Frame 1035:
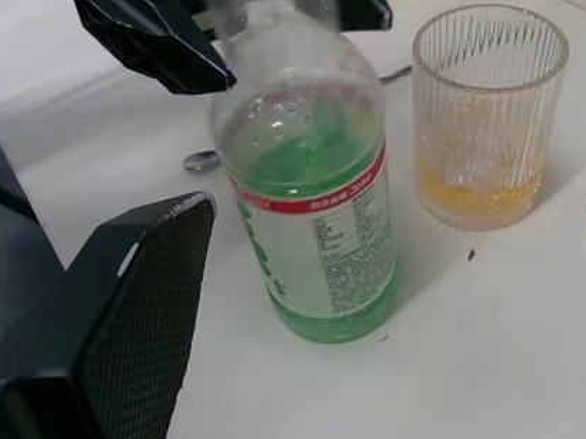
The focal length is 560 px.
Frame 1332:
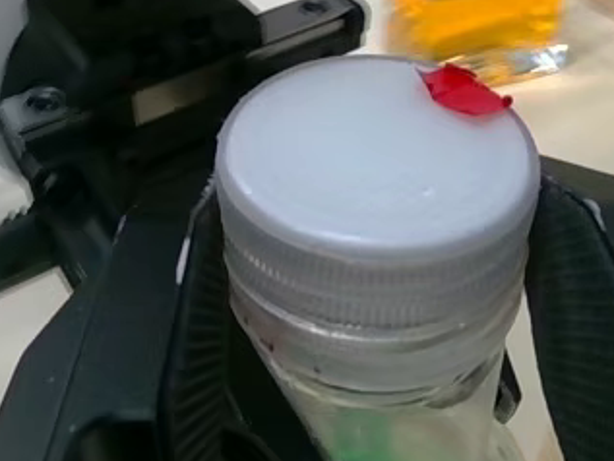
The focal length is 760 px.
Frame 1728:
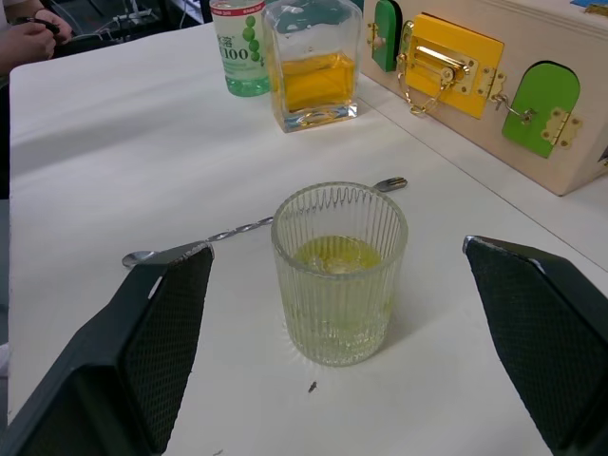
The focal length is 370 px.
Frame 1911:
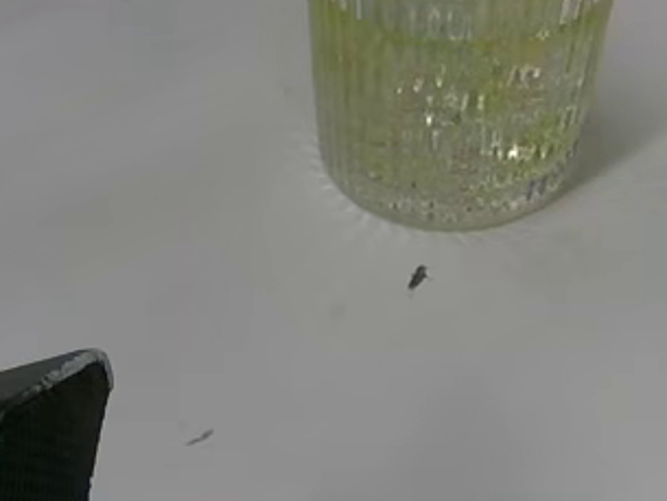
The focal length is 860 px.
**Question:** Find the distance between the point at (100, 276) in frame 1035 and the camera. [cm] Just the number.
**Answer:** 7.0

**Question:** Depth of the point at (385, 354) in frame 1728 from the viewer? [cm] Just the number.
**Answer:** 23.8

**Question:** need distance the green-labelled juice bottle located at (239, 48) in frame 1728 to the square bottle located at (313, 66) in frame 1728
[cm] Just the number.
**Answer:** 11.4

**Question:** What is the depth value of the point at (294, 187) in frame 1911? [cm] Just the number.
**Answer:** 22.7

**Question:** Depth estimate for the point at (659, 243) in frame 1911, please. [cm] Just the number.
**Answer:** 20.8

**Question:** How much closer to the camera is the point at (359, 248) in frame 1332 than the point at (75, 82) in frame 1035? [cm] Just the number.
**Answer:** 35.6

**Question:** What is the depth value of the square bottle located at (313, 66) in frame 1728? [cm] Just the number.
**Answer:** 38.7

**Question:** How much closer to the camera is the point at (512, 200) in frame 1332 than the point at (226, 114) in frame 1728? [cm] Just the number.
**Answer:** 38.4

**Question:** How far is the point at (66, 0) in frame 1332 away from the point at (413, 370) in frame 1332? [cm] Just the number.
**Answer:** 9.5

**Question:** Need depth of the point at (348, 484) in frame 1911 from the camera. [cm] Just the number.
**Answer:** 16.6

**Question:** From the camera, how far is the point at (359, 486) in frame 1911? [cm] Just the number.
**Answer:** 16.6

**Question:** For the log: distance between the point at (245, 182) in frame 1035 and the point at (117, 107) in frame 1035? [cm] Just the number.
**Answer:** 24.8

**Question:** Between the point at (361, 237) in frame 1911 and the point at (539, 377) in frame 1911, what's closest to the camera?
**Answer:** point at (539, 377) in frame 1911

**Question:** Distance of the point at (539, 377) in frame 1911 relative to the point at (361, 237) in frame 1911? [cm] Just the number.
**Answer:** 5.7

